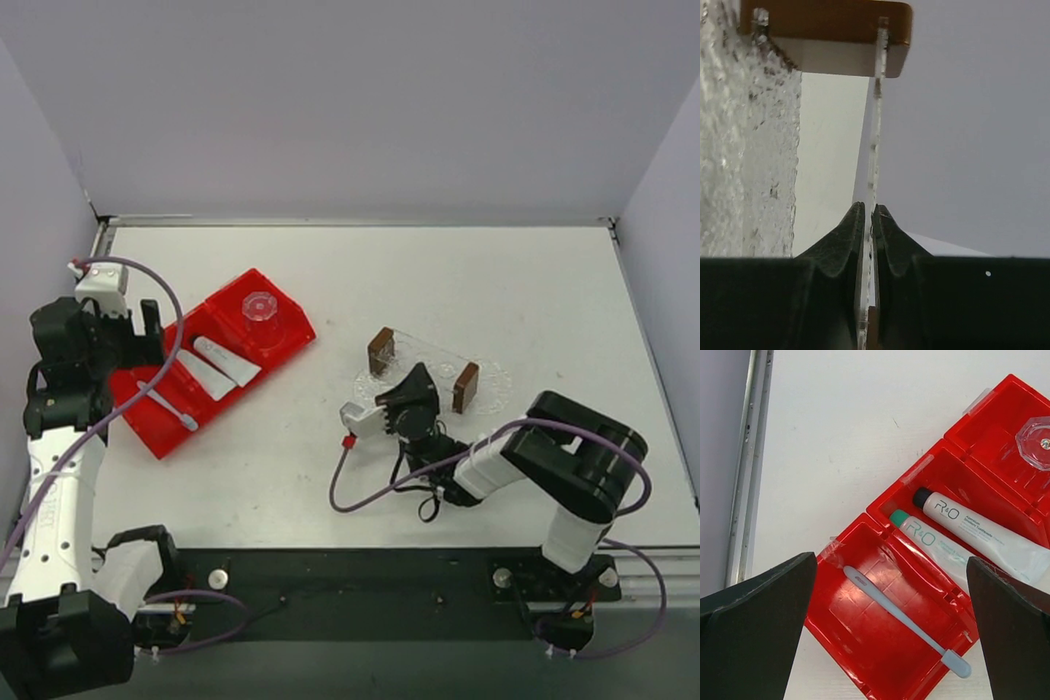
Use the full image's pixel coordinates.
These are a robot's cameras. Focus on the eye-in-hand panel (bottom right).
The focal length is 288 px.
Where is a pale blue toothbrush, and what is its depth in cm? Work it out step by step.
Position in the image: (905, 621)
Edges: (843, 569), (969, 675)
Size in the image = sqrt((969 - 843)^2 + (675 - 569)^2) = 165 px
Physical size ≈ 18.0 cm
Distance from the camera = focal length * physical size / size in the image = 288 * 18.0 / 165 = 31.4 cm
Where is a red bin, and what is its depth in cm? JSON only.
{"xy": [851, 649], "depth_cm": 29.9}
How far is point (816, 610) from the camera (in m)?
0.313
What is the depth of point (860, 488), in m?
0.391
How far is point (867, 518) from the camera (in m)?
0.297
